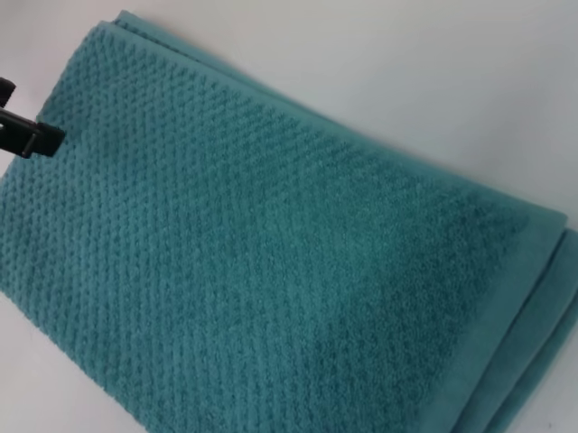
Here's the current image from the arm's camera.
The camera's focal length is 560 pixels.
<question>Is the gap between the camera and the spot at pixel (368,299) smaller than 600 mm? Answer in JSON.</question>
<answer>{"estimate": true}</answer>
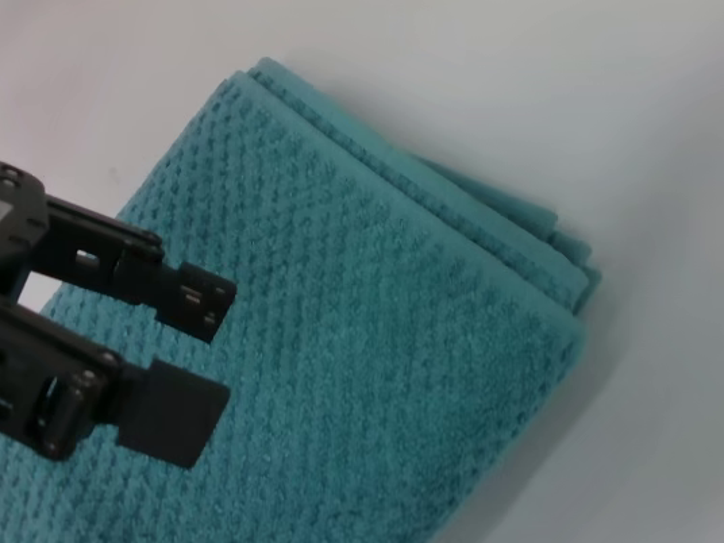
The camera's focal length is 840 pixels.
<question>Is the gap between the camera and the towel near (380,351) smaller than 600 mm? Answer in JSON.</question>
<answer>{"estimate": true}</answer>
